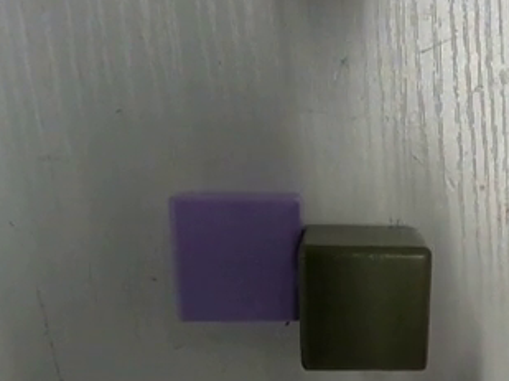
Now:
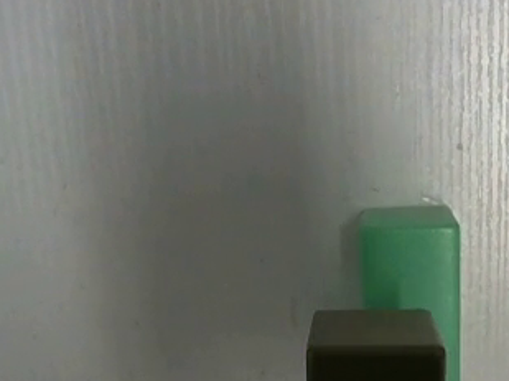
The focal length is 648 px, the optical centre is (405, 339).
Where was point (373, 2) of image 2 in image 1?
out of view
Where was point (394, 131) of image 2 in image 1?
out of view
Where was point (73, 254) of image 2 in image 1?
out of view
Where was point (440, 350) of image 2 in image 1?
moved
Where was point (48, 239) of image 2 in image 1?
out of view
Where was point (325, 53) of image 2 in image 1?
out of view
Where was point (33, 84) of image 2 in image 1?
out of view
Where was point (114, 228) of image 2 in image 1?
out of view
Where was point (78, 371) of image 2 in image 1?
out of view
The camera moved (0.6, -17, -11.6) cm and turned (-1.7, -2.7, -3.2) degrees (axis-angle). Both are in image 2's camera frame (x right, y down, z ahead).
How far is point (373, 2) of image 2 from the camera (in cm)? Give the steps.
In image 1: out of view, so can't triangulate
Depth ≈ 18.9 cm
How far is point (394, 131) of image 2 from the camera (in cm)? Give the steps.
In image 1: out of view, so can't triangulate
Depth ≈ 20.2 cm
